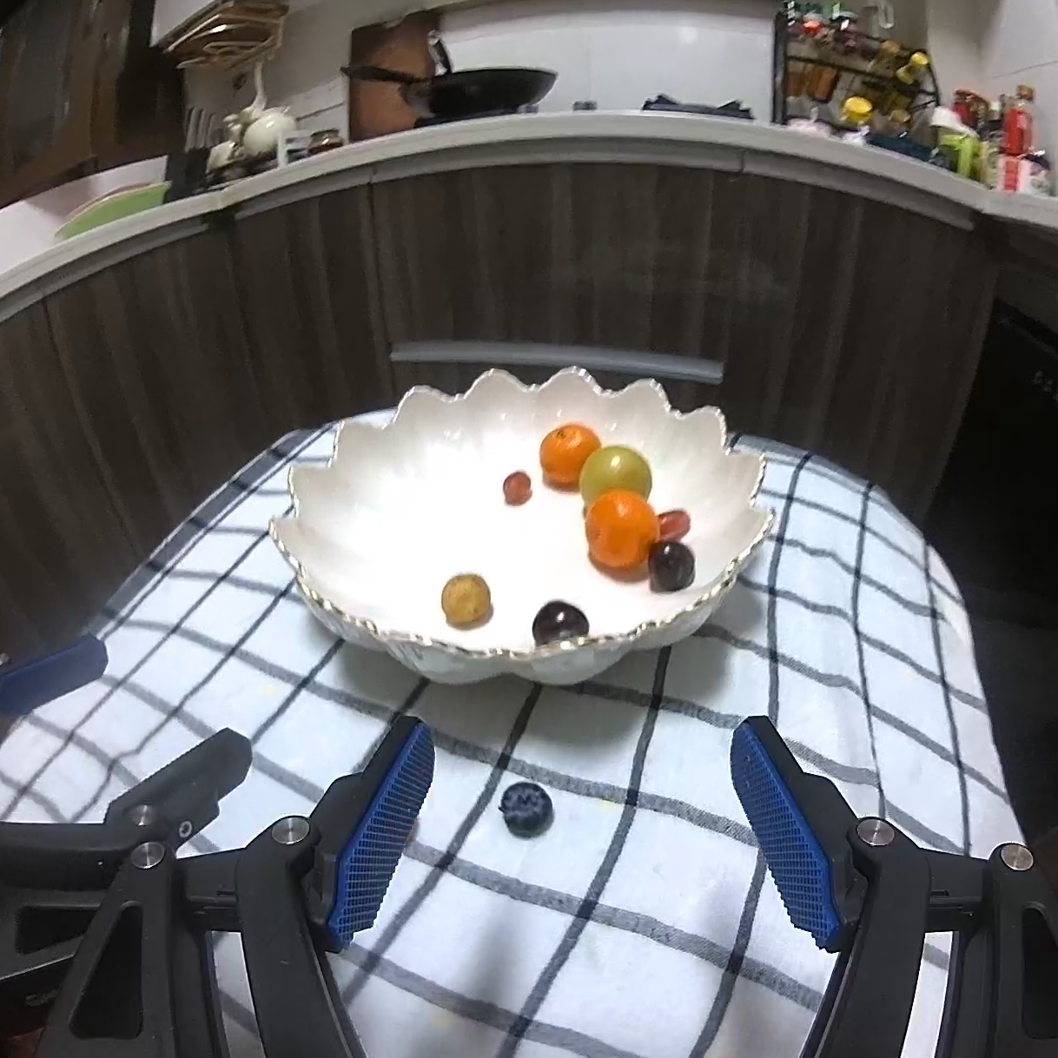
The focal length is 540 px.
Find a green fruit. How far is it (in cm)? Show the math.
Pixel: (615, 466)
Edge pixels: (580, 477), (649, 469)
Apparent size = sqrt((649 - 580)**2 + (477 - 469)**2) = 69 px
True size ~ 4.5 cm
Distance from the camera = focal length * true size / apparent size = 540 * 4.5 / 69 = 35.2 cm
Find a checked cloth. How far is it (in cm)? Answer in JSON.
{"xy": [619, 961], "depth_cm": 16.1}
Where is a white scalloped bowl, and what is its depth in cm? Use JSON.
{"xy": [402, 510], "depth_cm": 35.8}
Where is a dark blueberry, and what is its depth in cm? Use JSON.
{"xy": [528, 812], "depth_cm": 20.1}
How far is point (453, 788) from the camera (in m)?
0.22
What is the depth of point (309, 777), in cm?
21.7
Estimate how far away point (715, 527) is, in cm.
31.2
